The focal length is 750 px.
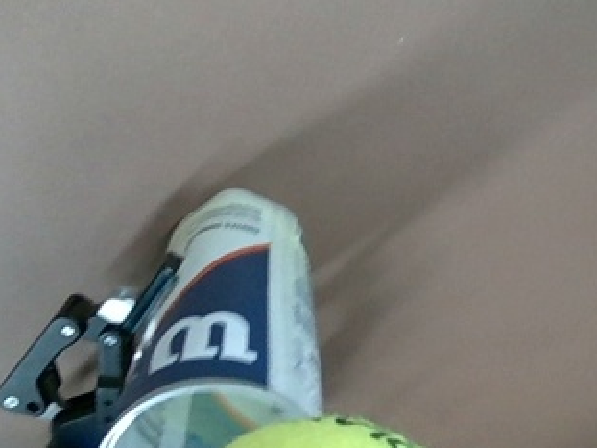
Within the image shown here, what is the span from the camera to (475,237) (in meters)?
0.435

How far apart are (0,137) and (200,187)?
0.102m

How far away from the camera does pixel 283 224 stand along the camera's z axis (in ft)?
1.265

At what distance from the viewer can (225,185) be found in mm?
416

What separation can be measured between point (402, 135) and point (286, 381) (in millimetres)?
198

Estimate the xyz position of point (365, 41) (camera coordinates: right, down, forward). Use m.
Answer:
(0.035, -0.092, 0.390)

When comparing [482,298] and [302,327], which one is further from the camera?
[482,298]

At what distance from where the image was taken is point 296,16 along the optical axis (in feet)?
1.259

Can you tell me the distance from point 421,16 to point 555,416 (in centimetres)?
28.4

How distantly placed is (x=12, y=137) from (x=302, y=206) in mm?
153

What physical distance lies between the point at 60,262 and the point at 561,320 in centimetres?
30.5

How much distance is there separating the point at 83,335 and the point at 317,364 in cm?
12.1

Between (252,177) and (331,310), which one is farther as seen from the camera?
(331,310)

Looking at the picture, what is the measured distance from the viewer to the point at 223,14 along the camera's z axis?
1.253 ft

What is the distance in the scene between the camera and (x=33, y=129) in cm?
40.0

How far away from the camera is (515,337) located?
463mm

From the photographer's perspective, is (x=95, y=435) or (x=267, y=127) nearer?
(x=95, y=435)

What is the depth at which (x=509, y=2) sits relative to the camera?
38.5cm

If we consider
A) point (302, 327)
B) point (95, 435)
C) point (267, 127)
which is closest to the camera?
point (302, 327)

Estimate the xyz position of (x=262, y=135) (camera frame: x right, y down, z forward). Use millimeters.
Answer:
(-18, -46, 406)

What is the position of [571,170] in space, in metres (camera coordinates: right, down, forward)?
(0.157, -0.031, 0.421)

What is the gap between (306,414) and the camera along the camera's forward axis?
24.5 centimetres

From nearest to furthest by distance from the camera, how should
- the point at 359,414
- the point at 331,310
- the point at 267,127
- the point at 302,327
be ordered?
the point at 302,327 → the point at 267,127 → the point at 331,310 → the point at 359,414
